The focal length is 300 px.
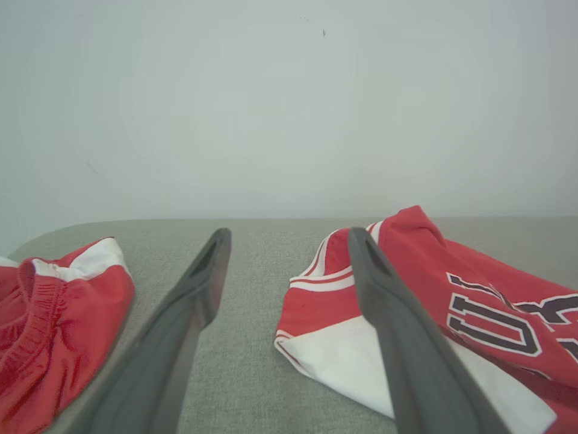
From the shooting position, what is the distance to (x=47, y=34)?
1.392ft

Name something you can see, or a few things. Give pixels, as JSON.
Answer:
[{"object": "jersey", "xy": [502, 301]}]

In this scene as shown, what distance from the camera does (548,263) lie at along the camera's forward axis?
33.6cm

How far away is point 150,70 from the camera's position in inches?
18.00

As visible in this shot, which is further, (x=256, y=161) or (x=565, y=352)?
(x=256, y=161)

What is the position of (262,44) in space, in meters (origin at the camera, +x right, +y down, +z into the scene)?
(-0.040, -0.266, 0.455)

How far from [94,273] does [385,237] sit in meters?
0.24

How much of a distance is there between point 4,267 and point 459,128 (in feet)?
2.16

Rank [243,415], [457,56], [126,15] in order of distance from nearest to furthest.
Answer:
[243,415] → [126,15] → [457,56]

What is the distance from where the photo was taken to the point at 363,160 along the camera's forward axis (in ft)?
1.78

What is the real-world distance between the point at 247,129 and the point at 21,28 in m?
0.37

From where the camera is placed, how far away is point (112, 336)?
0.21m

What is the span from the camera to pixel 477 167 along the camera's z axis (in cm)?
56.4

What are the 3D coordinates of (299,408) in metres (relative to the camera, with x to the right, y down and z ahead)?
(0.007, 0.125, 0.182)

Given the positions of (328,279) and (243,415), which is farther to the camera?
(328,279)

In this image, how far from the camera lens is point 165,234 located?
0.36 meters

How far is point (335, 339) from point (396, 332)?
0.514 ft

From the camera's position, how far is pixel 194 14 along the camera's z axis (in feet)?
1.42
